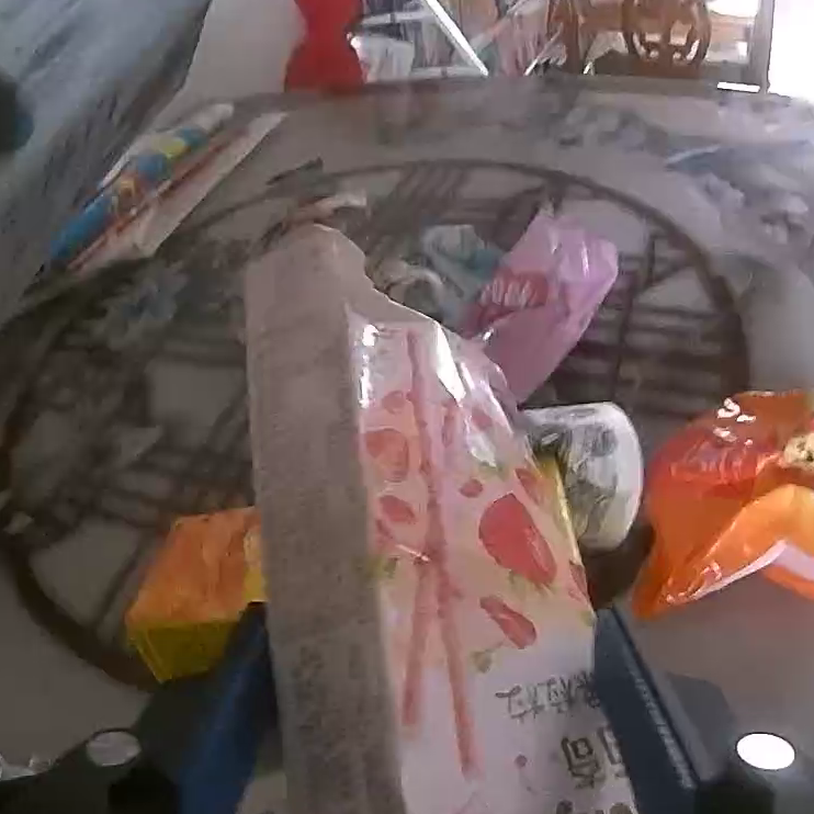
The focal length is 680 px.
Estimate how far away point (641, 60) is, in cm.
104.4
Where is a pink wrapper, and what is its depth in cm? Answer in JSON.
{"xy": [549, 285], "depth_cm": 31.0}
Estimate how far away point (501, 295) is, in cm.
30.8
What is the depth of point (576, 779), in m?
0.10
